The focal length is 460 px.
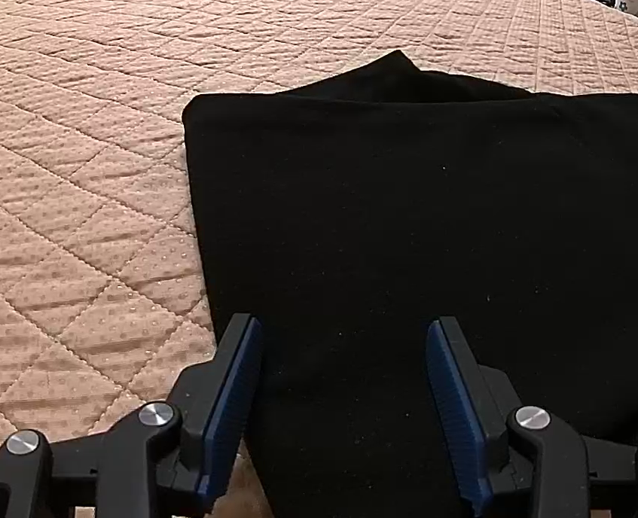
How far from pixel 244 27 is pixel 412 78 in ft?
0.503

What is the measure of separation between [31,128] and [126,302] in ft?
0.447

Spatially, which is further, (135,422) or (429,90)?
(429,90)

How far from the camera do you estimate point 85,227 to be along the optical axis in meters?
0.161

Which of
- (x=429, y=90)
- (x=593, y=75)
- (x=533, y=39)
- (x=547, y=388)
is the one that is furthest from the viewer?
(x=533, y=39)

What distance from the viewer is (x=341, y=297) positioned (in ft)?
0.462

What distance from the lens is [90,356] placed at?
4.97 inches

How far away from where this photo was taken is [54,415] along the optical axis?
0.111 meters

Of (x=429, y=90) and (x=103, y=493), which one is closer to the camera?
(x=103, y=493)

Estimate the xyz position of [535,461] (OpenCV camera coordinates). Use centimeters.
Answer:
(3.6, 3.6, 6.8)

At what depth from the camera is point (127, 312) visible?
139mm

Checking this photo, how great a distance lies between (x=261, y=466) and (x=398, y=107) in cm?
16.3

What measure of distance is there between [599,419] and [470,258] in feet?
0.229

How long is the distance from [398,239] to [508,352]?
0.054 meters

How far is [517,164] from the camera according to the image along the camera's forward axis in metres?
0.185

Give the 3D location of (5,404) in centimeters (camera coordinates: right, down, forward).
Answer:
(-9.2, 4.6, 11.0)

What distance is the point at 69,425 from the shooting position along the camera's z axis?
110 mm

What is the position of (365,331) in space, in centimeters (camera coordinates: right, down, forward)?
(1.3, 2.1, 13.4)

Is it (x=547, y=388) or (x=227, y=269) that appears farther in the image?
(x=227, y=269)

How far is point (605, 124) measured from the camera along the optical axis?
0.214m

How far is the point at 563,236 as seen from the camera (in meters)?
0.159

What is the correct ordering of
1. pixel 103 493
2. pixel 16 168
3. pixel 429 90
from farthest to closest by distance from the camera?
pixel 429 90 > pixel 16 168 > pixel 103 493
